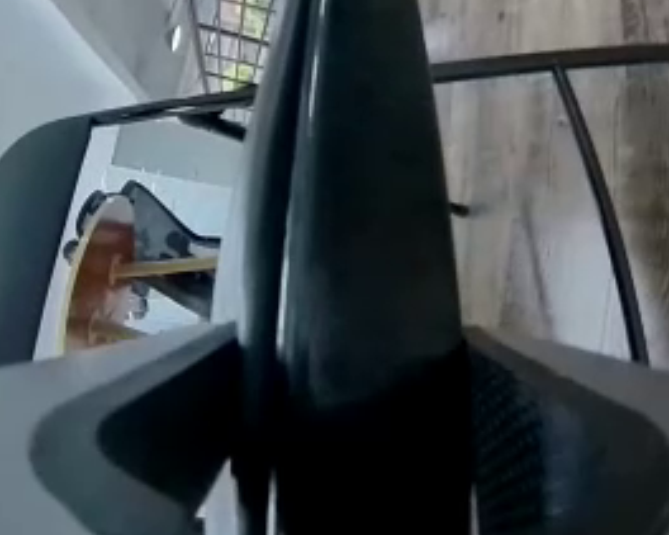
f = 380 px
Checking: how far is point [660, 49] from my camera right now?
29.0 cm.
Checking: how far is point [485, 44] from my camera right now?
60.8 cm.
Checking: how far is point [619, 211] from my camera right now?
37.6 cm.
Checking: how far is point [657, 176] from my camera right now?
32.5 cm.
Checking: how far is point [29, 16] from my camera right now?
244.3 cm.
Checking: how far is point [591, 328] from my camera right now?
41.6 cm.
